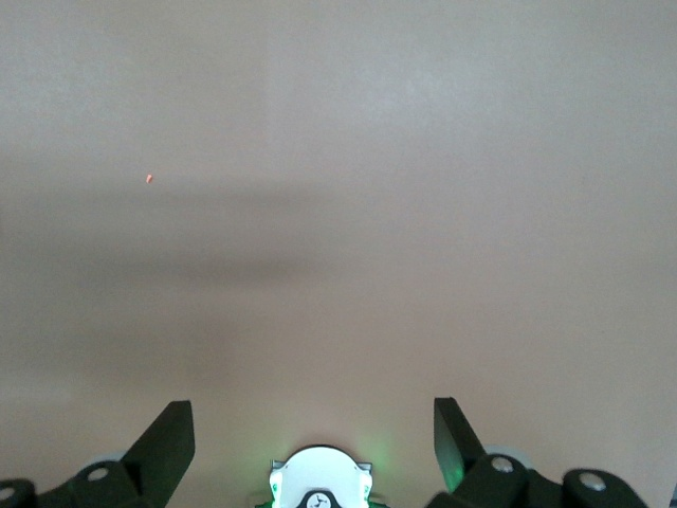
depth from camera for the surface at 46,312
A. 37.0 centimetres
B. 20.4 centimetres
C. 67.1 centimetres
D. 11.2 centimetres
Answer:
C
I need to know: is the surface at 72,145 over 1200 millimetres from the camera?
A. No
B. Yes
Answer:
A
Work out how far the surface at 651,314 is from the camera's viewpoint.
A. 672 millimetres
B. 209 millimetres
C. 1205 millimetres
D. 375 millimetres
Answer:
A
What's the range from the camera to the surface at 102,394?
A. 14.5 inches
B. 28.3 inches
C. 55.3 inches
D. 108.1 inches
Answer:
B
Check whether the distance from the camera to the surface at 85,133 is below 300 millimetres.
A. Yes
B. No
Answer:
B
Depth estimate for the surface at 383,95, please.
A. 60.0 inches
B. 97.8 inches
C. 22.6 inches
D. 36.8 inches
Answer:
C
